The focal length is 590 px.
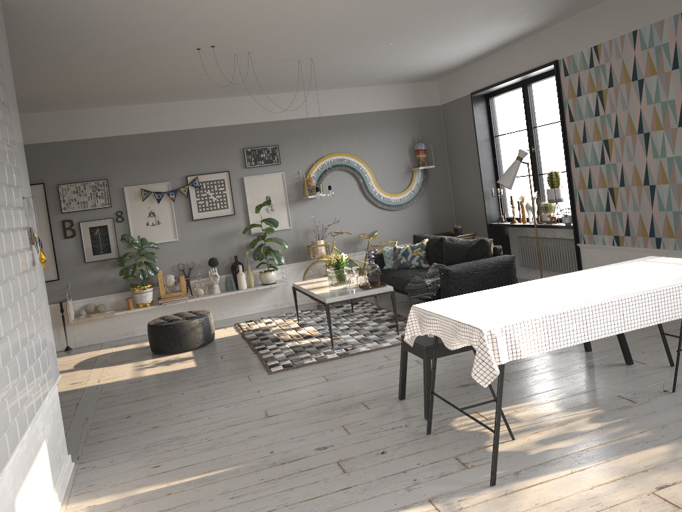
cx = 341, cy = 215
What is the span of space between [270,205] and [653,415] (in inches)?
226

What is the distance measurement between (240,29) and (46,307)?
2708mm

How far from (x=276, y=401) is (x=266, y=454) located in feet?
3.05

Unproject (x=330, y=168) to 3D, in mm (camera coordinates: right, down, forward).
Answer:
(-159, -683, 8502)

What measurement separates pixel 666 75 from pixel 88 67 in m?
5.25

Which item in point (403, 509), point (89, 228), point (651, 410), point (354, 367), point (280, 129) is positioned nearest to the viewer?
point (403, 509)

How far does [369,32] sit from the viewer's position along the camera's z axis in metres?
5.67

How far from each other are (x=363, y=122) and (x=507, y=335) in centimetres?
618

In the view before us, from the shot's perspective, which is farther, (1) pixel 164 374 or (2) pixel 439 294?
(2) pixel 439 294

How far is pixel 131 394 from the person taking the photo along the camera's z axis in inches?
205

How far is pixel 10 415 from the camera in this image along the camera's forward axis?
2.57m

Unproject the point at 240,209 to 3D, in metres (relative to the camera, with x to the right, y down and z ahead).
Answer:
(-1.39, -0.08, 8.16)

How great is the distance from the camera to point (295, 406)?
14.3 ft

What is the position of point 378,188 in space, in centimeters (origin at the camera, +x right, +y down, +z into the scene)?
(56, -40, 873)

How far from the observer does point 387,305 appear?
24.6ft

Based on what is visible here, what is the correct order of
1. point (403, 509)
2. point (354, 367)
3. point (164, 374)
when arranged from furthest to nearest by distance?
1. point (164, 374)
2. point (354, 367)
3. point (403, 509)

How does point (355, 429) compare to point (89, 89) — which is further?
point (89, 89)

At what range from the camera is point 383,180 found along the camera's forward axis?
8.80m

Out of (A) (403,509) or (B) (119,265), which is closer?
(A) (403,509)

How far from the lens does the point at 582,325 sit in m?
2.98

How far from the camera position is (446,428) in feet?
11.9

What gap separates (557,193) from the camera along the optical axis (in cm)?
674

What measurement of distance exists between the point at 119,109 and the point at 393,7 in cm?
432
